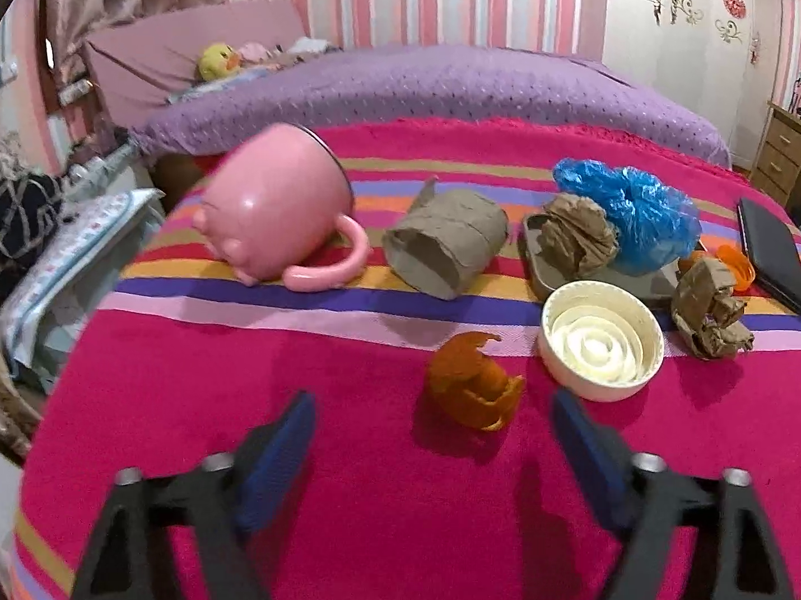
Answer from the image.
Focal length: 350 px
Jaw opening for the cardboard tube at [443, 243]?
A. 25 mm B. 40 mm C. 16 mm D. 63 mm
D.
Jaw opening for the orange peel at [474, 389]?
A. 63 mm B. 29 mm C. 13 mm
B.
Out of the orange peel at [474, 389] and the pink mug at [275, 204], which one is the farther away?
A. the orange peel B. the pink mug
B.
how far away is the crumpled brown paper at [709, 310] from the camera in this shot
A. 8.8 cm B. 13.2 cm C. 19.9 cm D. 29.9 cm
B.
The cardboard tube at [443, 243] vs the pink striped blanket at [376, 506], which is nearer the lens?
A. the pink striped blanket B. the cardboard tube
A.
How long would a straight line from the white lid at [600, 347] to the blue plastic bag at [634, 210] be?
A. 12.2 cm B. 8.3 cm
B.
